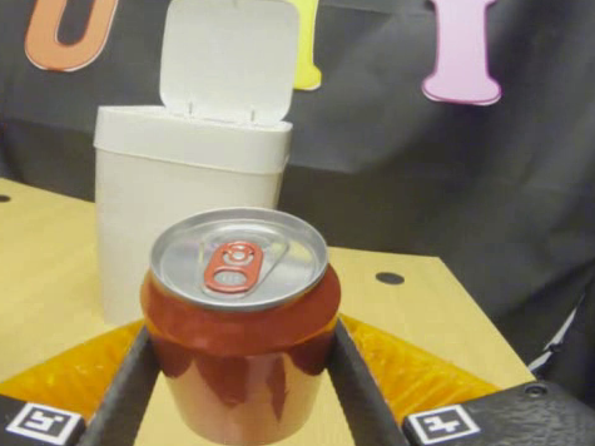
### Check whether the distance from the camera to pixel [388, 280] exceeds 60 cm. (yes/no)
yes

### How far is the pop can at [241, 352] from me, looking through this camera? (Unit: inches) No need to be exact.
4 in

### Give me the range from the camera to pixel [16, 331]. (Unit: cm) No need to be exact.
39 cm

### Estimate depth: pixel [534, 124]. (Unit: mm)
720 mm

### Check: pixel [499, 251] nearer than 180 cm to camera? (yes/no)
yes

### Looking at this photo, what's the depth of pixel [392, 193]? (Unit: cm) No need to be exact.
82 cm

